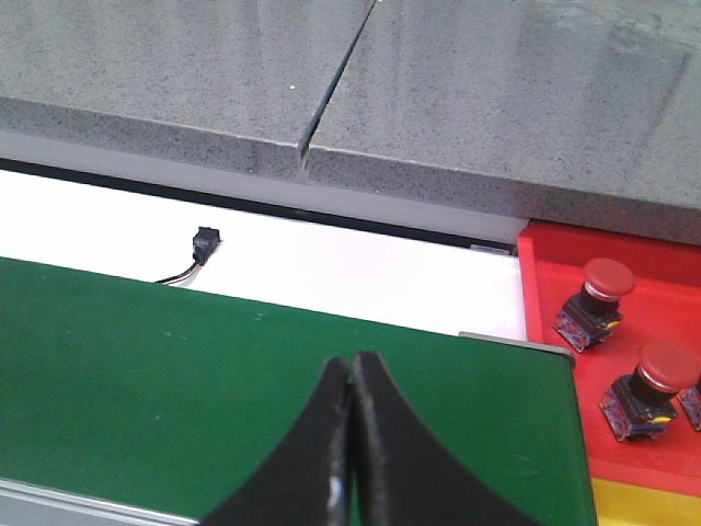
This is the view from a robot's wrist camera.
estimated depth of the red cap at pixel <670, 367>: 35.3 centimetres.
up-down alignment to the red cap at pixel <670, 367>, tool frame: 12.4 centimetres down.
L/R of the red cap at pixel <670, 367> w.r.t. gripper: Right.
